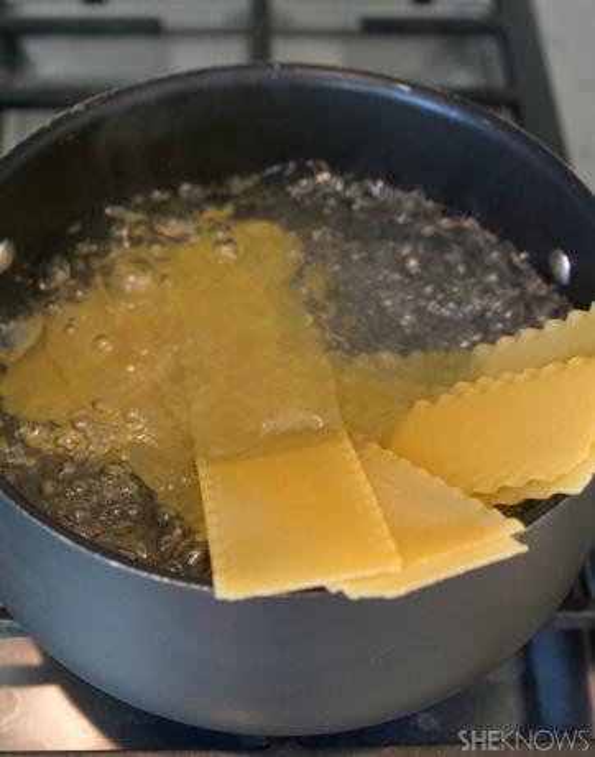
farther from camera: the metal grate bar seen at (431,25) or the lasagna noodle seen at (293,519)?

Farther: the metal grate bar

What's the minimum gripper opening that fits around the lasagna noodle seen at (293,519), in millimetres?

About 57 mm across.

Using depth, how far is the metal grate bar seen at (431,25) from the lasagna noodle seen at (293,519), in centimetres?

About 38.2 cm apart.

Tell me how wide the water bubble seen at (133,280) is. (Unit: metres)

0.020 m, roughly.

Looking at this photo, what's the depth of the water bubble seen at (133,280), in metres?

0.714 m from the camera.

